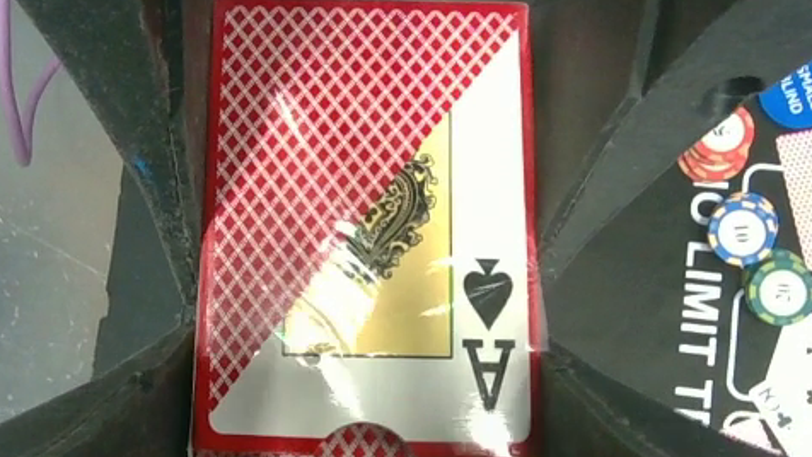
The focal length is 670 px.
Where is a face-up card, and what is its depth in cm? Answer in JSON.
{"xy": [391, 319], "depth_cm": 12.2}
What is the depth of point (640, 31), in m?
0.10
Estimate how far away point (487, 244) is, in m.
0.12
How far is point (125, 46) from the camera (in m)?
0.09
